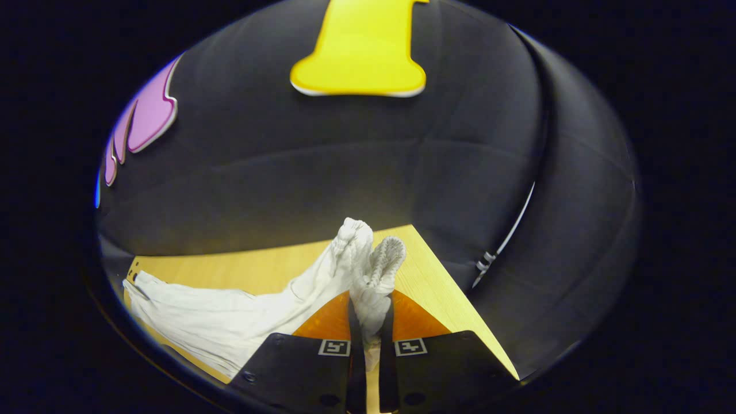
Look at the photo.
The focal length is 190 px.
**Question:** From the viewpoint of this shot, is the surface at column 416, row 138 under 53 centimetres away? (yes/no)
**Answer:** yes

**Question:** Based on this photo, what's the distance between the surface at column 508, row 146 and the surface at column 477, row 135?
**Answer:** 8.3 centimetres

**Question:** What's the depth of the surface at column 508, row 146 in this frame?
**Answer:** 25.6 centimetres

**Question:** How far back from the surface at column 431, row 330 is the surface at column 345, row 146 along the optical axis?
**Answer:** 15.3 centimetres

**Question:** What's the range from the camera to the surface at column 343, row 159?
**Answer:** 23.6 centimetres

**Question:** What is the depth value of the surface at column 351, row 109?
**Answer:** 18.6 centimetres

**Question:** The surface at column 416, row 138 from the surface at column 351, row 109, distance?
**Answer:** 10.4 centimetres

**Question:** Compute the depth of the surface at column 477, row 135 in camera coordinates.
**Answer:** 24.8 centimetres

